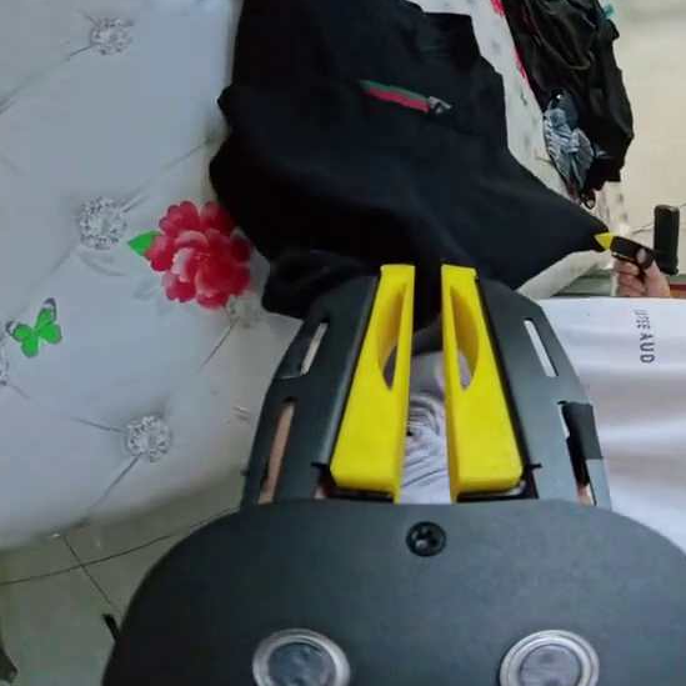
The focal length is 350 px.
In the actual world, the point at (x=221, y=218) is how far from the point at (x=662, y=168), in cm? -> 251.0
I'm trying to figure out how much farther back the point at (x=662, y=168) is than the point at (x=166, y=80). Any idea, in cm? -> 111.9
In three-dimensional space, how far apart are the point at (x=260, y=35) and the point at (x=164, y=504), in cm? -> 45.6
